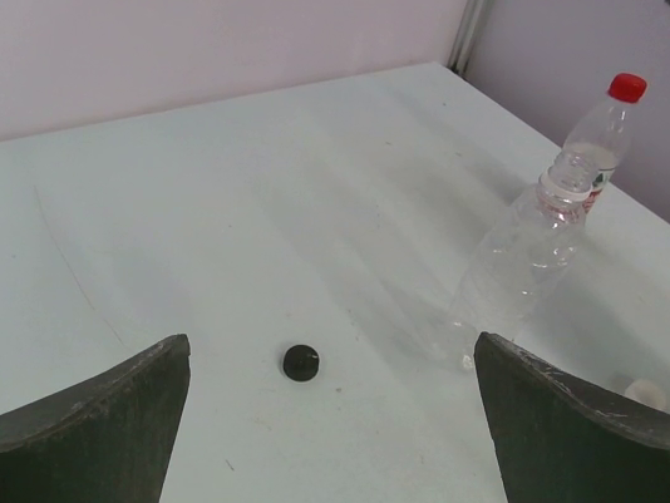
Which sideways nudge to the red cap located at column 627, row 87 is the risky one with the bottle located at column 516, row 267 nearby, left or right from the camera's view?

Left

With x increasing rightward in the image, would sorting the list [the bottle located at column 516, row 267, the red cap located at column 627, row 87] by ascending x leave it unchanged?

Yes

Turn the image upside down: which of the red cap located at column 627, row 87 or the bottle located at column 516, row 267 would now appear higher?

The bottle

